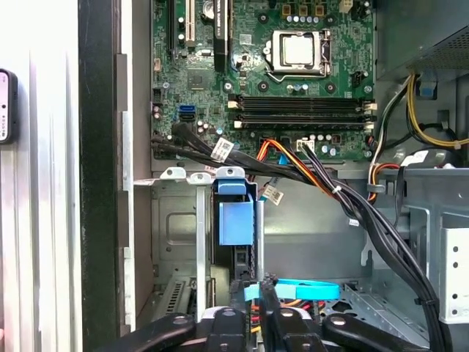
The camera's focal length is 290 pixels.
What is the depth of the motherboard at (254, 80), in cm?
32.3
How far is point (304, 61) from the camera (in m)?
0.315
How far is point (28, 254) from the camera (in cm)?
32.4
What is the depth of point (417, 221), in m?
0.320
